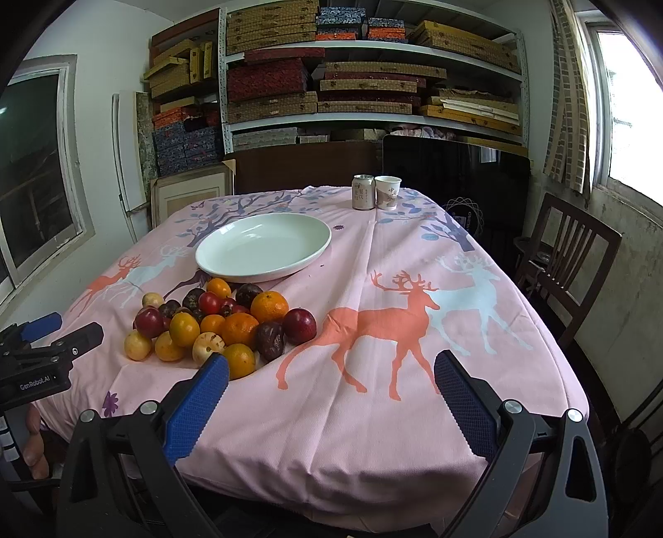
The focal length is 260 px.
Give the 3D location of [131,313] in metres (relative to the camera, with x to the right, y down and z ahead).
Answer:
(-0.332, 0.051, 0.322)

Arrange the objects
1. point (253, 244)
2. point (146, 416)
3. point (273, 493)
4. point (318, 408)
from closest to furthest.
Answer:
point (146, 416)
point (273, 493)
point (318, 408)
point (253, 244)

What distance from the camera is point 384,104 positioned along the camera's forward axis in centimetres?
114.9

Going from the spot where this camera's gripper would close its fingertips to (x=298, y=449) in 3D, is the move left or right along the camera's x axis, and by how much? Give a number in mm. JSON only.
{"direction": "left", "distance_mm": 28}

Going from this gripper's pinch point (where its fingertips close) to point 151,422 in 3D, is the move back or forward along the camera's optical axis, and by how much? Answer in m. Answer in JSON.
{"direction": "back", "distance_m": 0.075}

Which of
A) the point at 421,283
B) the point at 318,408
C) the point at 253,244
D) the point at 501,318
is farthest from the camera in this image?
the point at 253,244

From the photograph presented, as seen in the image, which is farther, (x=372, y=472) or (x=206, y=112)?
(x=206, y=112)

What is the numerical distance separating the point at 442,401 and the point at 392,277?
217 mm

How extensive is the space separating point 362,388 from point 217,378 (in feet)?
0.516

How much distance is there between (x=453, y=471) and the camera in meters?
0.140

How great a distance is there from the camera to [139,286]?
39.0 cm

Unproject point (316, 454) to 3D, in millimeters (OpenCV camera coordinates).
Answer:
(-13, 133, 164)

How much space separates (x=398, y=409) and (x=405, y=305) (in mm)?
156

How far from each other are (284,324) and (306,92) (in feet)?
4.512

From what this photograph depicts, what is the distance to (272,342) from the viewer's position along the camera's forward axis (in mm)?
254

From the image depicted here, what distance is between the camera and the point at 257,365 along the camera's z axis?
10.08 inches

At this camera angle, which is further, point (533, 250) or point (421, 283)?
point (533, 250)

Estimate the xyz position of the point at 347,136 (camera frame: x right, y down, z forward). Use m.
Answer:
(0.085, -0.868, 1.343)

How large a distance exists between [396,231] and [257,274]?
0.319m

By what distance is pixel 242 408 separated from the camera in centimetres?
20.2

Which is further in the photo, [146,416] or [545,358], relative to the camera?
[545,358]

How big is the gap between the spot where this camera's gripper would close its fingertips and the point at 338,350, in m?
0.144

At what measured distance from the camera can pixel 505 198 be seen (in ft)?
4.071

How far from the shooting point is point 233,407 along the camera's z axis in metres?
0.203

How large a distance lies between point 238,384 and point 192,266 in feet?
1.032

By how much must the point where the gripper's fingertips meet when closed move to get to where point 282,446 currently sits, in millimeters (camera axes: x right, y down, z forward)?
(-41, 94, 39)

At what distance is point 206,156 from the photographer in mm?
1373
